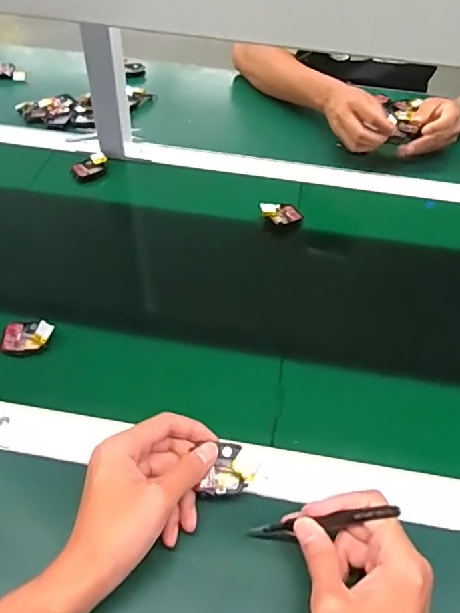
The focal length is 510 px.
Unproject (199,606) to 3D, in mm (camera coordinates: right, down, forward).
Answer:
(-21, 209, 401)

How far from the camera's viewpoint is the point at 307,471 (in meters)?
0.467

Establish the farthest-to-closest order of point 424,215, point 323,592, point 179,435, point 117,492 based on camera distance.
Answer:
point 424,215
point 179,435
point 117,492
point 323,592

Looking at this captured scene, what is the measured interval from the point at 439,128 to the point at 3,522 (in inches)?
27.04

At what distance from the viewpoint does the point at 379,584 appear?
1.128ft

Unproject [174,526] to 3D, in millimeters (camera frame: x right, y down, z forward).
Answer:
(-41, 160, 413)

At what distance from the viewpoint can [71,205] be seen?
0.867 m

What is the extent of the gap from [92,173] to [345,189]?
0.362 meters

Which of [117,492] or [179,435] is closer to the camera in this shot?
[117,492]

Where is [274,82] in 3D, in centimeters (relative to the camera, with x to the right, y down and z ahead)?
(7.6, -38.7, 81.4)

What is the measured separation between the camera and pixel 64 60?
3.177 feet

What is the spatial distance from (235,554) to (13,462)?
0.196m

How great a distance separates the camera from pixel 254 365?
0.523 m

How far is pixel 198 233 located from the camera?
101.3 centimetres

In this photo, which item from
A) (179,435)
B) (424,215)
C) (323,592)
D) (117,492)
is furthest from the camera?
(424,215)

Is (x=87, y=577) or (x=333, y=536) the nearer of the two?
(x=87, y=577)

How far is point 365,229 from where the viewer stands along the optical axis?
28.47 inches

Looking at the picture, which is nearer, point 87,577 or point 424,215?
point 87,577

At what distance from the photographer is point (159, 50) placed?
0.933 meters

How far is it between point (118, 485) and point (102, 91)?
507 millimetres

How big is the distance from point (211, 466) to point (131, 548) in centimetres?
8.3

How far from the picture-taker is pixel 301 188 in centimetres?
71.0

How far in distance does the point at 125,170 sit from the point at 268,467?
478mm
